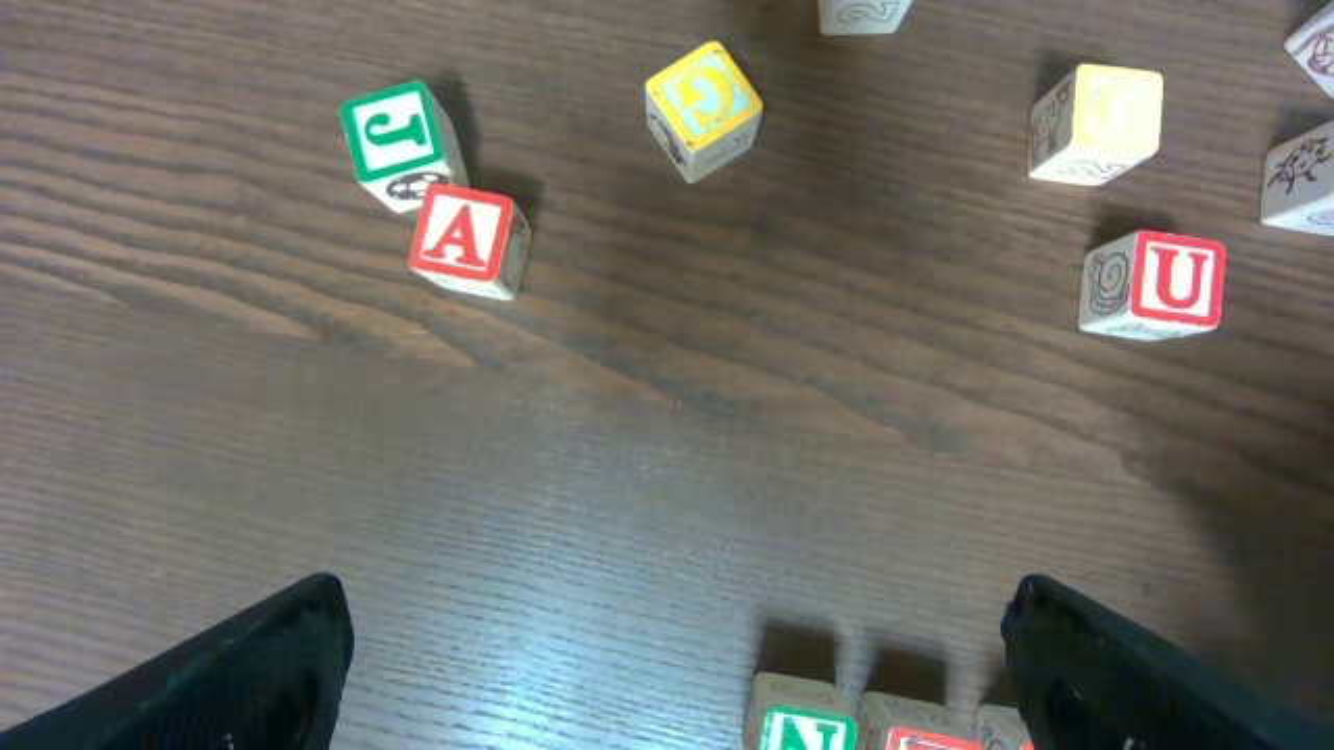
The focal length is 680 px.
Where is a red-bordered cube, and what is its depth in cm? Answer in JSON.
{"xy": [474, 232], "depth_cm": 22.3}
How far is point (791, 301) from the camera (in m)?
0.252
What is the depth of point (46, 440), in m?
0.247
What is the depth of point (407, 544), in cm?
24.4
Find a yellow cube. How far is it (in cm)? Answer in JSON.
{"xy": [1099, 113], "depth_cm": 22.6}
